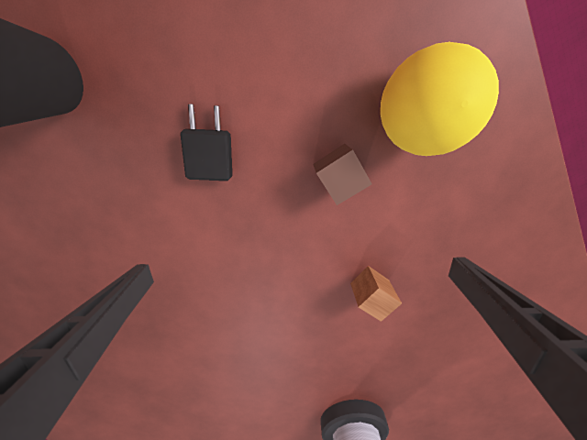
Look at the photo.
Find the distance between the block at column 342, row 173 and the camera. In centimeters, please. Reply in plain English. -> The estimated depth of the block at column 342, row 173 from the camera is 19.4 centimeters.
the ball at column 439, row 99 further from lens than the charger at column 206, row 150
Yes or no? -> no
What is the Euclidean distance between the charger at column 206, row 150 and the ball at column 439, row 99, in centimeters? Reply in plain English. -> The distance of the charger at column 206, row 150 from the ball at column 439, row 99 is about 15.8 centimeters.
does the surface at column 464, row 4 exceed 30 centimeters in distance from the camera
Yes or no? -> no
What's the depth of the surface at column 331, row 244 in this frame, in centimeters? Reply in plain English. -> The surface at column 331, row 244 lies at roughly 25.3 centimeters from the camera.
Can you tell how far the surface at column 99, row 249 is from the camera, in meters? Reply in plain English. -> Measured from the camera, the surface at column 99, row 249 is 0.253 meters away.
